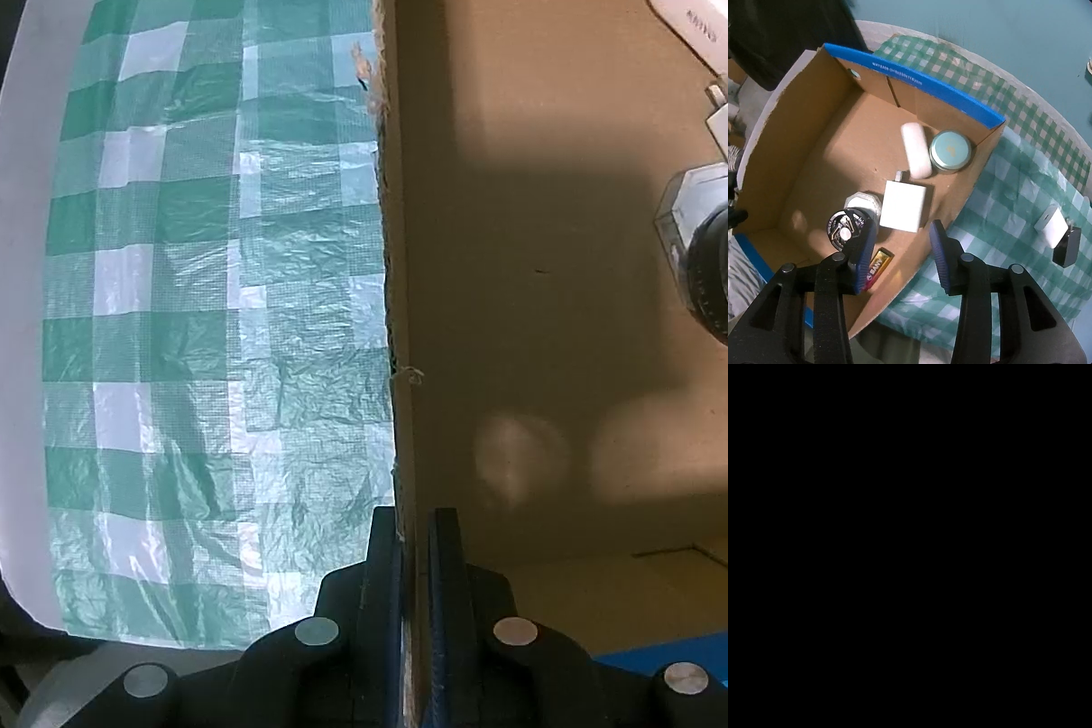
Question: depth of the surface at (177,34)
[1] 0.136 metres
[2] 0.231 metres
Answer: 2

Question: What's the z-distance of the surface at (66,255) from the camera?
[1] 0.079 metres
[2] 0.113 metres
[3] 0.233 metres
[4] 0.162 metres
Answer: 3

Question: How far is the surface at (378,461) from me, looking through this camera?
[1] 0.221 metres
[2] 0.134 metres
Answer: 1

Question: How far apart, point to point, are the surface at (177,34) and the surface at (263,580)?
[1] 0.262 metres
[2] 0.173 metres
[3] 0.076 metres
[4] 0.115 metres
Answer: 1

